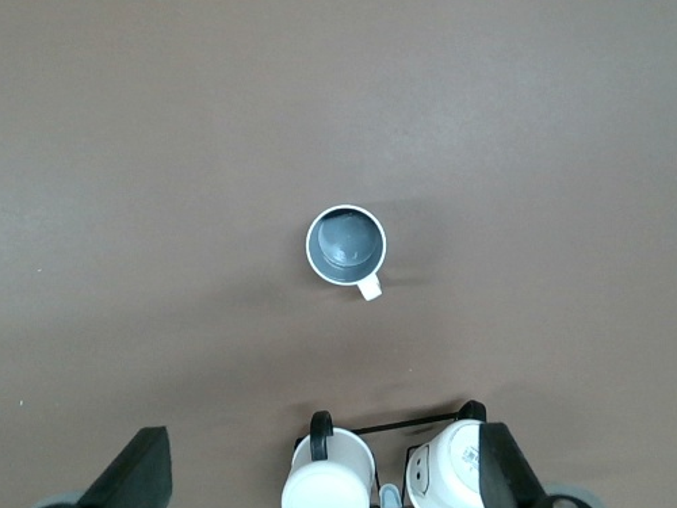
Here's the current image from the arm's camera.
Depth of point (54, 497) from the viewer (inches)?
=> 27.9 in.
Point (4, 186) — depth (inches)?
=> 25.7 in.
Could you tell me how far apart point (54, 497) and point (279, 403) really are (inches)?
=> 13.0 in.
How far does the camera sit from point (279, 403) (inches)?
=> 26.3 in.
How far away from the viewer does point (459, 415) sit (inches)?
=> 24.1 in.
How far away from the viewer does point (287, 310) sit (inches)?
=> 25.6 in.
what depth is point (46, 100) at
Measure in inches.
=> 25.0 in.
